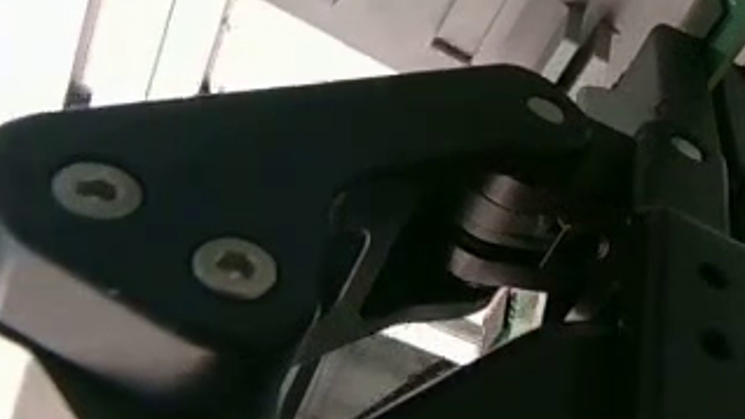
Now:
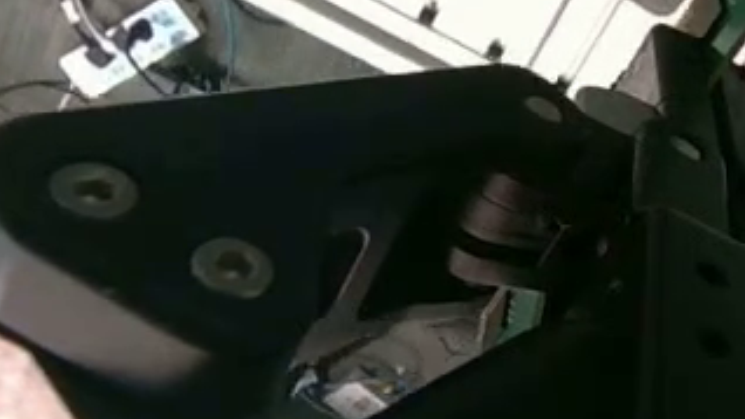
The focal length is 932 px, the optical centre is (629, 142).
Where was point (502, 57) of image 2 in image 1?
hidden
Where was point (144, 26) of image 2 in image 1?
hidden
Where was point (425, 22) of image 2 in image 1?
hidden
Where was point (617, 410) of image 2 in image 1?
on the gripper
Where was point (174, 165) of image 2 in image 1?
on the gripper
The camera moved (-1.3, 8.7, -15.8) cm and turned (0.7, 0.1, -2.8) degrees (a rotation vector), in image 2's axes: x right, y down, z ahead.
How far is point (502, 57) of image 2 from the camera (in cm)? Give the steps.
In image 1: hidden, so can't triangulate
Estimated depth: about 49.6 cm
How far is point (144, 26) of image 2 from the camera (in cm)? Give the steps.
In image 1: hidden, so can't triangulate
Estimated depth: about 137.7 cm
